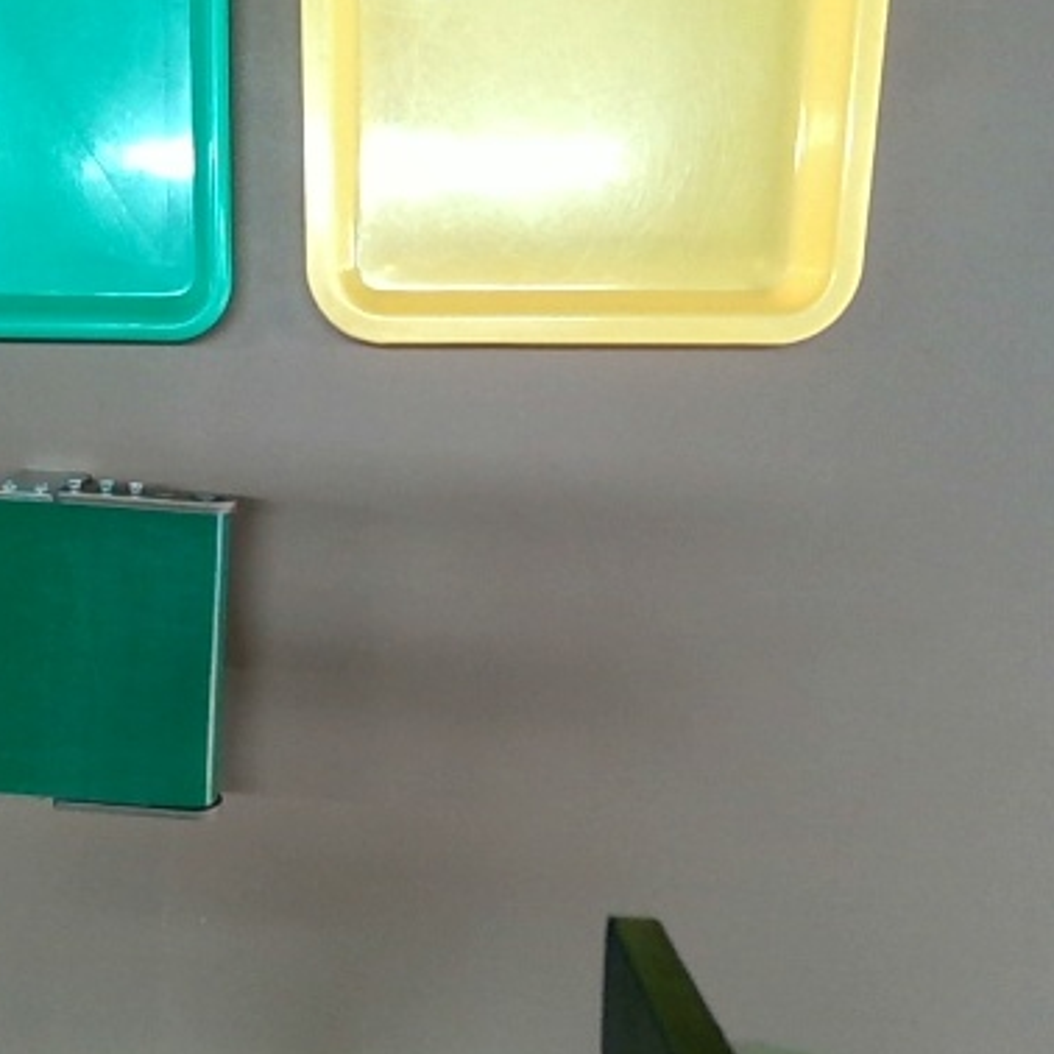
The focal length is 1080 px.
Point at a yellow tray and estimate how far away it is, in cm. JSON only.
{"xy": [595, 87], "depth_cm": 51.8}
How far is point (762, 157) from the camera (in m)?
0.523
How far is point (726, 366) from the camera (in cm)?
54.4
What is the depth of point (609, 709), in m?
0.587
